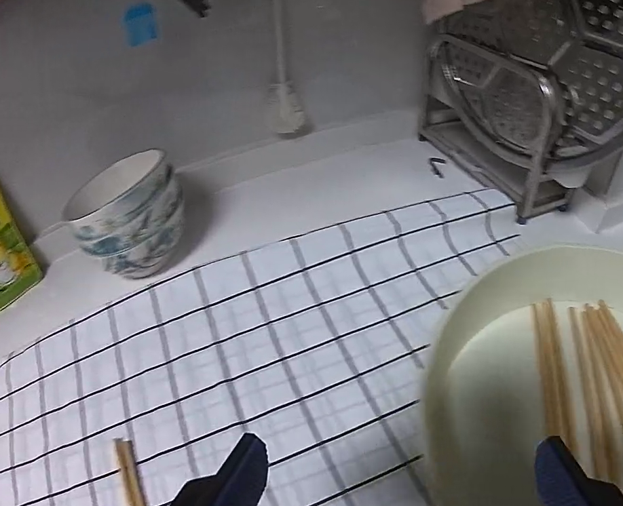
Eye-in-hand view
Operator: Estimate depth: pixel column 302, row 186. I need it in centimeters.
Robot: 50.2 cm
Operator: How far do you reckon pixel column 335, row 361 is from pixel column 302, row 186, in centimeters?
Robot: 25.1 cm
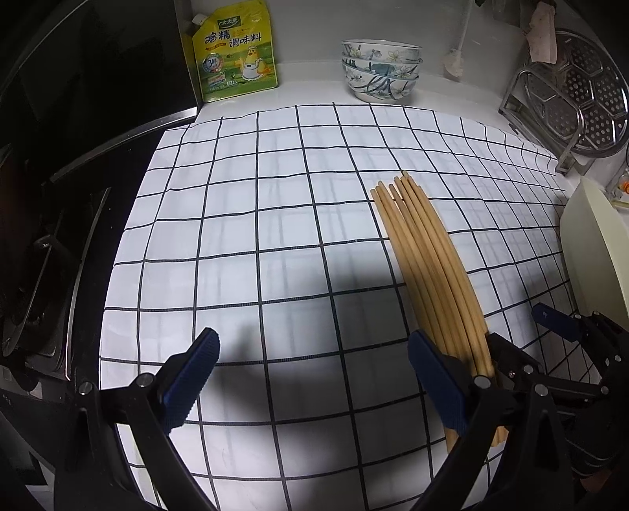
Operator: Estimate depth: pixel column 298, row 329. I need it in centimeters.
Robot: 14.8 cm
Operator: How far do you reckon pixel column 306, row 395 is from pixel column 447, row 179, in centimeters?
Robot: 24.2 cm
